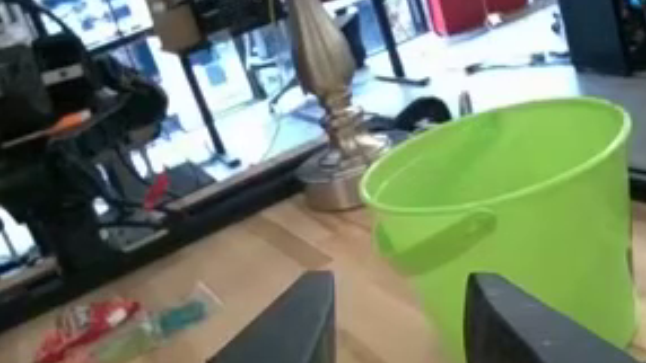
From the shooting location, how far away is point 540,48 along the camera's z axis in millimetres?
3469

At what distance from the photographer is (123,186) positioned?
2.653 feet

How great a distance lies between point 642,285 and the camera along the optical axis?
1.407 ft

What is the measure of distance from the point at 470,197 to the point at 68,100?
0.34 m

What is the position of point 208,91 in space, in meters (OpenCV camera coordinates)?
(-0.538, -0.430, 3.522)

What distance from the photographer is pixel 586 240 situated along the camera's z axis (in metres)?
0.34

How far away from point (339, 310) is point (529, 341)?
0.45 metres

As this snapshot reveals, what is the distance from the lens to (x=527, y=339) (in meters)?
0.08

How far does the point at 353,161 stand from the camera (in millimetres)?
715

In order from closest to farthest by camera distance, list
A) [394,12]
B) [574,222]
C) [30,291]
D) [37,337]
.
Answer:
1. [574,222]
2. [37,337]
3. [30,291]
4. [394,12]

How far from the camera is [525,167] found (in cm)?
45.4

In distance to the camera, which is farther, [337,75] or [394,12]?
[394,12]

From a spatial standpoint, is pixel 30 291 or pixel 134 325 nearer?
pixel 134 325

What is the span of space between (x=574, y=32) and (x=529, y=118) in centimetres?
292.8

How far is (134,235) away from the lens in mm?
757

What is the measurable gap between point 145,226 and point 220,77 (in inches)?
111.37

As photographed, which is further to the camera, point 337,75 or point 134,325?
point 337,75

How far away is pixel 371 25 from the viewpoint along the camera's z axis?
392.2 cm

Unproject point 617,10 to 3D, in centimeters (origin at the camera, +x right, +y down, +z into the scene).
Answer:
(117.9, -68.6, 289.1)

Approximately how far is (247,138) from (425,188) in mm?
2981

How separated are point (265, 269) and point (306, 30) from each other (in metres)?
0.22

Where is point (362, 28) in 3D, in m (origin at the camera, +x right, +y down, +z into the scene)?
(0.214, -0.817, 3.912)

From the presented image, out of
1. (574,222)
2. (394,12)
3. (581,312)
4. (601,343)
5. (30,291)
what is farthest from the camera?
(394,12)
